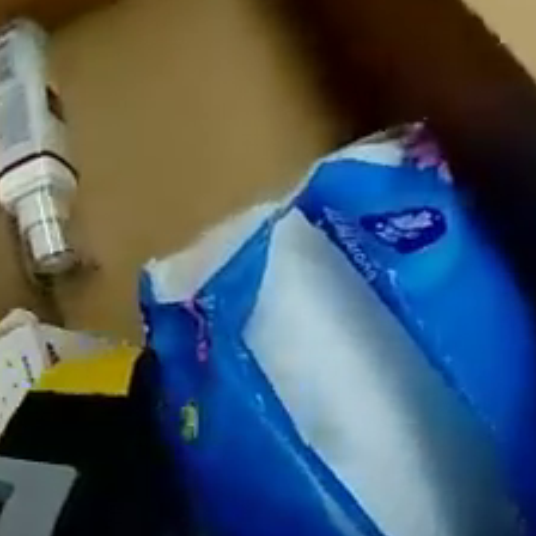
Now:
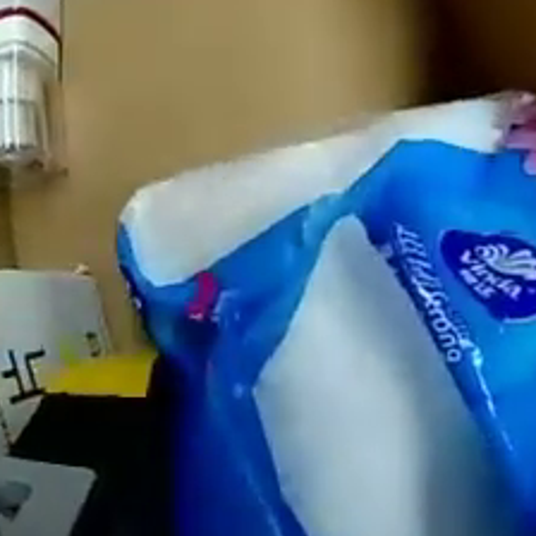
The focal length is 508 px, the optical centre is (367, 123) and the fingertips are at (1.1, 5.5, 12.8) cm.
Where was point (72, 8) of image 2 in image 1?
[79, 149]
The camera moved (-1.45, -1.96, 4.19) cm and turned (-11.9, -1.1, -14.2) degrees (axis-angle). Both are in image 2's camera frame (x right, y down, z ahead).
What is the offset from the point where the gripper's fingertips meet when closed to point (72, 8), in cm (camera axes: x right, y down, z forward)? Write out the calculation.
Match in image 1: (79, 149)
Lens distortion: too large to triangulate
Depth by eye ~ 14.0 cm
Right of the camera ~ -9.5 cm
Down from the camera ~ -3.7 cm
From the fingertips = (right, down, depth) - fingertips = (-9.5, -3.7, 14.0) - (1.1, 5.5, 12.8) = (-10.6, -9.2, 1.2) cm
Between the fingers? no
